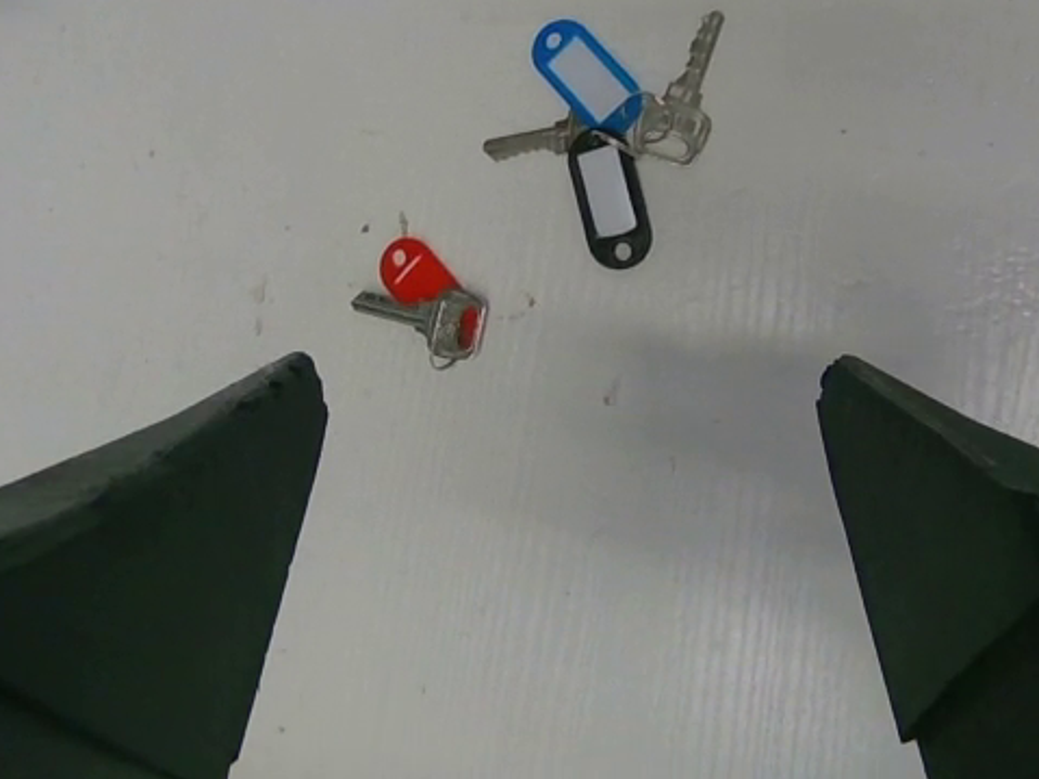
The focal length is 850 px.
<question>Give me the width of the blue-tagged key at pixel (573, 61), please. Answer in a sentence.</question>
<answer>For the blue-tagged key at pixel (573, 61), the width is 0.8 inches.</answer>
<question>Q: distance between the red-tagged key at pixel (415, 276) and the blue-tagged key at pixel (573, 61)? Answer in a sentence.</question>
<answer>The distance separating the red-tagged key at pixel (415, 276) and the blue-tagged key at pixel (573, 61) is roughly 3.7 inches.</answer>
<question>depth of the blue-tagged key at pixel (573, 61)
Answer in a sentence.</question>
<answer>Measured from the camera, the blue-tagged key at pixel (573, 61) is 11.5 inches away.</answer>
